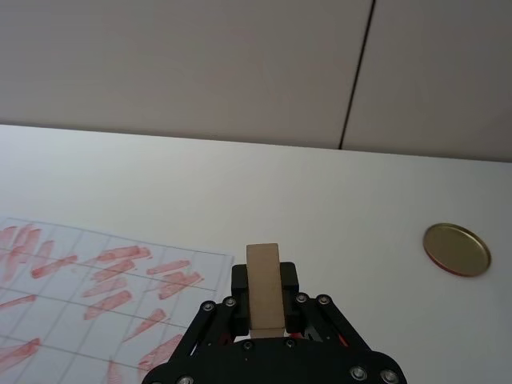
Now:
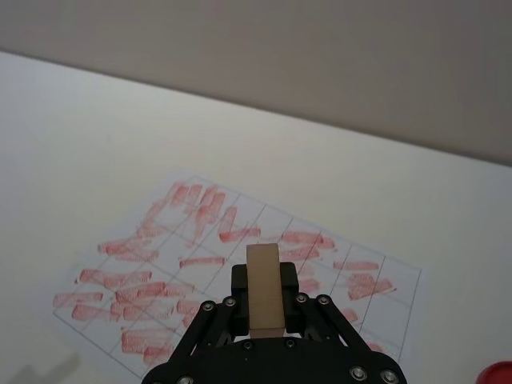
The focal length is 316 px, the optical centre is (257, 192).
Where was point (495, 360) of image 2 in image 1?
hidden
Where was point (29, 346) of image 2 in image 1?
out of view
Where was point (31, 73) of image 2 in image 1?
out of view
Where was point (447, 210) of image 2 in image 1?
[254, 196]
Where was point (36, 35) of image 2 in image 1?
out of view
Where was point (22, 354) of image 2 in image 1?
out of view
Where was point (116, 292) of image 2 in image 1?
out of view
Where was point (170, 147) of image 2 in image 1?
out of view
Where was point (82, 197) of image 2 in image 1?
out of view
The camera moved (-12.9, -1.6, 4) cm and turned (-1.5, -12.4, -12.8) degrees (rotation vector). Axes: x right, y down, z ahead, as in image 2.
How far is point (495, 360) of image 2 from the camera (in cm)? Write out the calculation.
Same point in image 1: hidden, so can't triangulate
Estimated depth ~ 25.4 cm
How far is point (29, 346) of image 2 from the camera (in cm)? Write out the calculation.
Same point in image 1: out of view, so can't triangulate
Estimated depth ~ 26.7 cm
